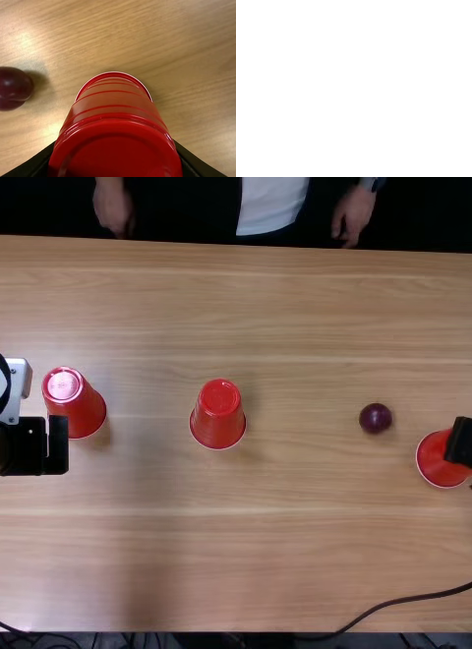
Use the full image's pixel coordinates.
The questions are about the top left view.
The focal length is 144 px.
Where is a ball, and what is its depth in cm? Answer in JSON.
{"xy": [14, 88], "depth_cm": 15.5}
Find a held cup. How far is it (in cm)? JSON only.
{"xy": [114, 136], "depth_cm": 6.0}
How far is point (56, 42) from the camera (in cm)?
18.6
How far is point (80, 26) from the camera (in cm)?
18.4
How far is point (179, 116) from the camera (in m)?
0.18
